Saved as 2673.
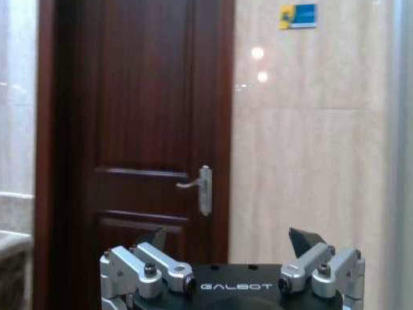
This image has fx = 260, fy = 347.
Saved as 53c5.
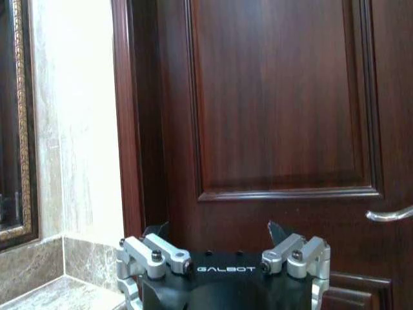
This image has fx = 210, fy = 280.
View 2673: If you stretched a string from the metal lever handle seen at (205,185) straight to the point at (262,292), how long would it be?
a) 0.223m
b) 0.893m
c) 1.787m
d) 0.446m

b

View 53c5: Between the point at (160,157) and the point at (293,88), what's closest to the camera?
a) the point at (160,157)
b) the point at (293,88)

b

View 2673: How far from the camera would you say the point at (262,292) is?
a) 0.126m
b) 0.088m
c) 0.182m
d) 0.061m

a

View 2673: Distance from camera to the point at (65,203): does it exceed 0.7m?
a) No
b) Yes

b

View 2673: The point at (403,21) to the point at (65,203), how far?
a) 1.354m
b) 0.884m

a

